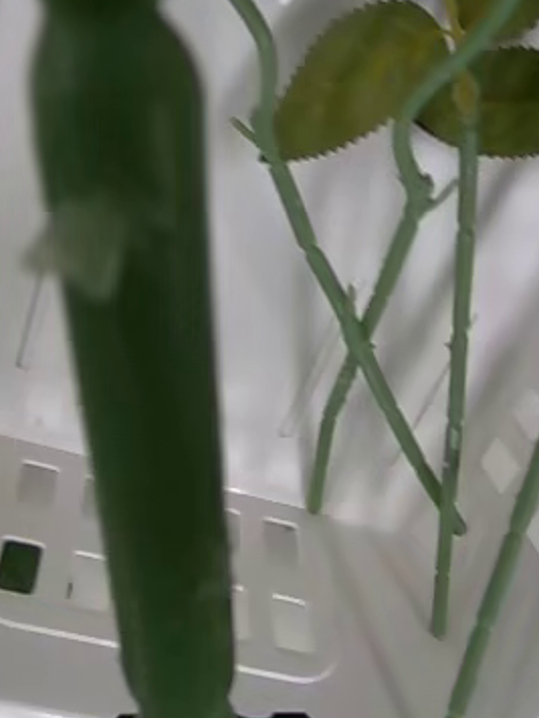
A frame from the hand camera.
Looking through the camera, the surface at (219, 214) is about 0.271 m away.
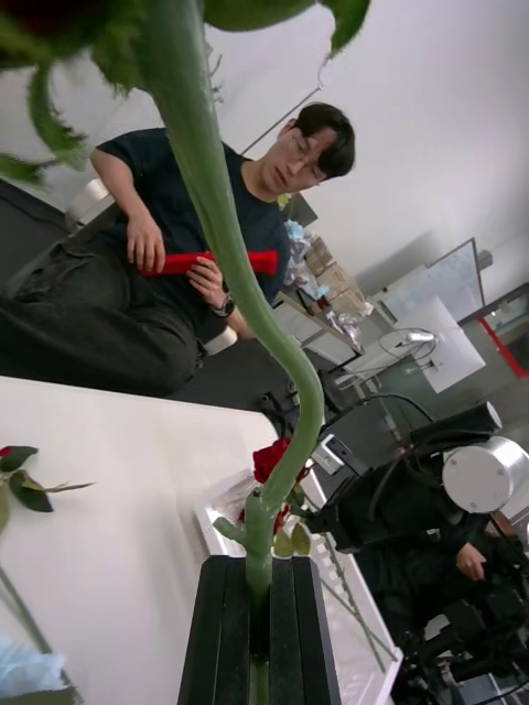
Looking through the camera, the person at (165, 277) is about 1.138 m away.
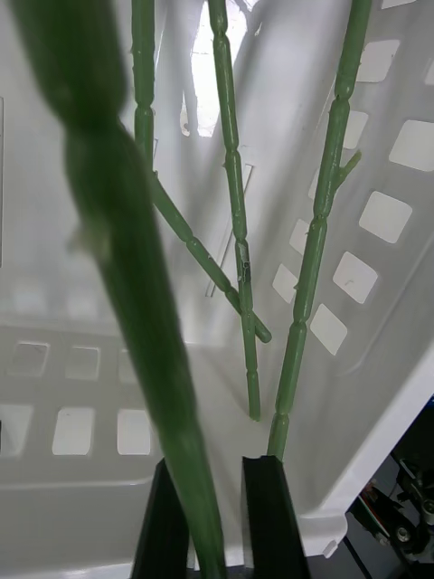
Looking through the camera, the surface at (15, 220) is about 0.158 m away.
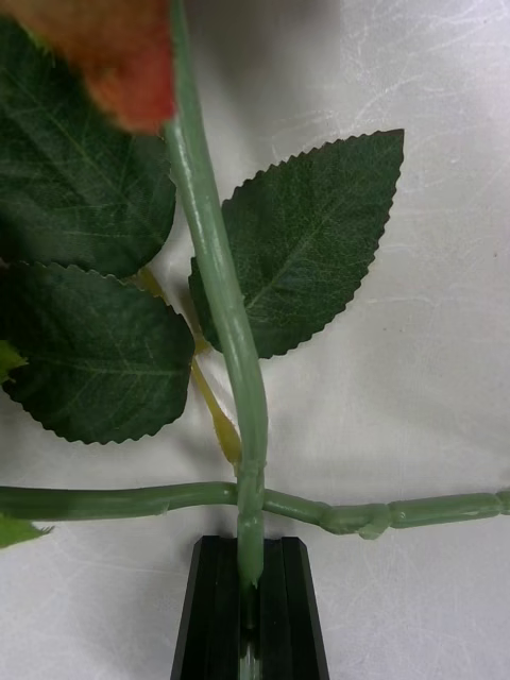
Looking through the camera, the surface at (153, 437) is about 0.097 m away.
